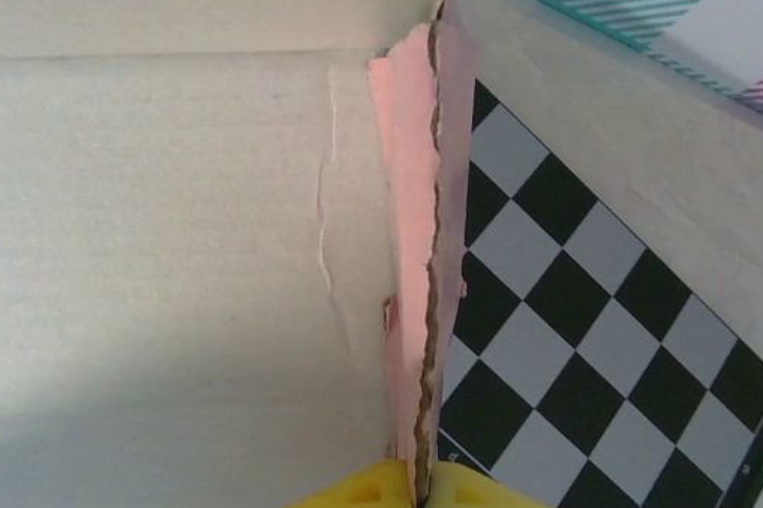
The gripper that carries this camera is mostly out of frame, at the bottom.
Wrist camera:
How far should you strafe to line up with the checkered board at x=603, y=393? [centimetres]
That's 10.4 cm to the right.
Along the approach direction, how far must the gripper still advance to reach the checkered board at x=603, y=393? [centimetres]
18.8 cm along the approach axis.
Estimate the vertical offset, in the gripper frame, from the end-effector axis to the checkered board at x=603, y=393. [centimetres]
Shift 12.4 cm down.
